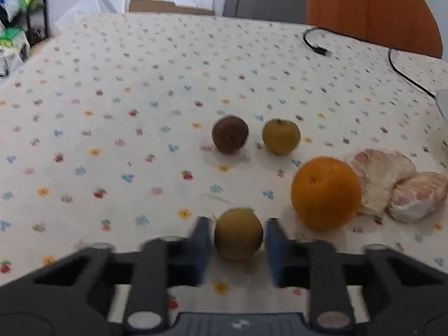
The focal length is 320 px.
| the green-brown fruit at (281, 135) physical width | 0.028 m. |
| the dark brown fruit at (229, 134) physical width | 0.026 m. |
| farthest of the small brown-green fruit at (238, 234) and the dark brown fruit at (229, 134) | The dark brown fruit. |
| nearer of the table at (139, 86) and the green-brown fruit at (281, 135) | The green-brown fruit. |
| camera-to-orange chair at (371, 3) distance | 0.678 m. |
